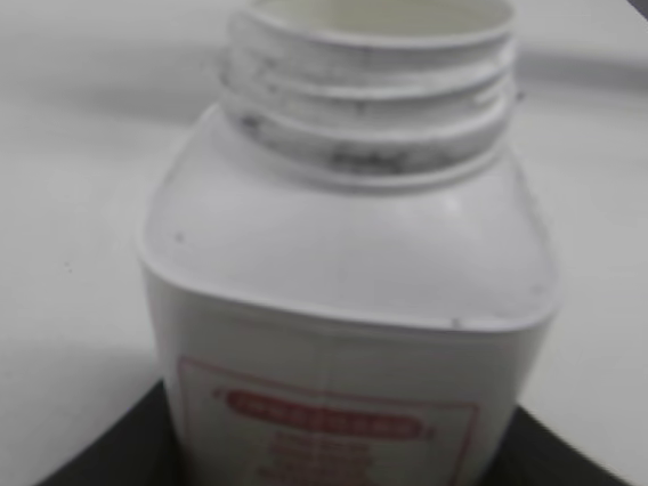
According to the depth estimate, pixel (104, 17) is 336 millimeters from the camera.
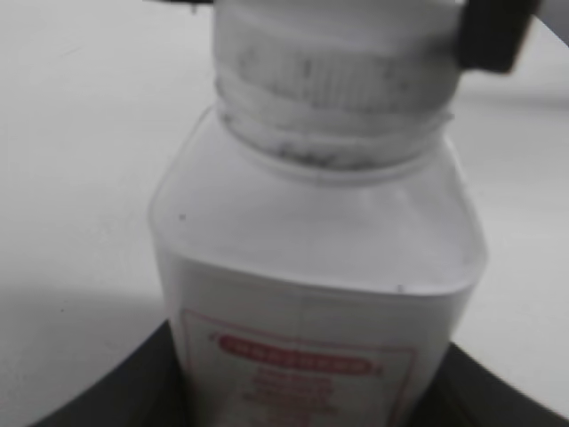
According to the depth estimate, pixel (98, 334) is 146 millimeters from the camera.
